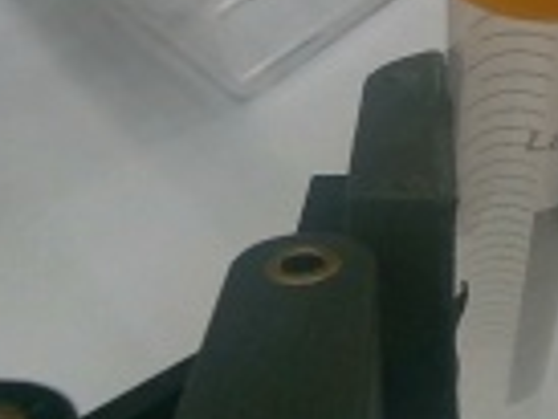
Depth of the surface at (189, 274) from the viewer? 22.6cm
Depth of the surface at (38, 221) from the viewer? 24.7cm
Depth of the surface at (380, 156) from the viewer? 7.5cm
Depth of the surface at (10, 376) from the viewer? 22.1cm
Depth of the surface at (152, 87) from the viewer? 26.9cm
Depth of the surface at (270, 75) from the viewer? 26.1cm
